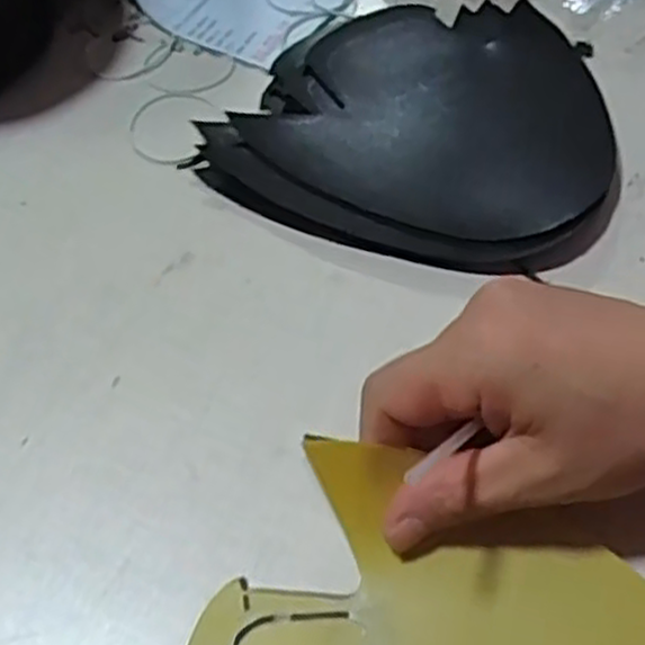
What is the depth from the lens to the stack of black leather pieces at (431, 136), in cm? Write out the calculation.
Opposite edges: (191, 163), (617, 163)
True size parallel to the image plane ~ 22.5 cm
Size in pixels = 617 - 191 = 426 px
Focal length ~ 850 px
Distance from the camera = focal length * true size / size in pixels = 850 * 22.5 / 426 = 44.9 cm
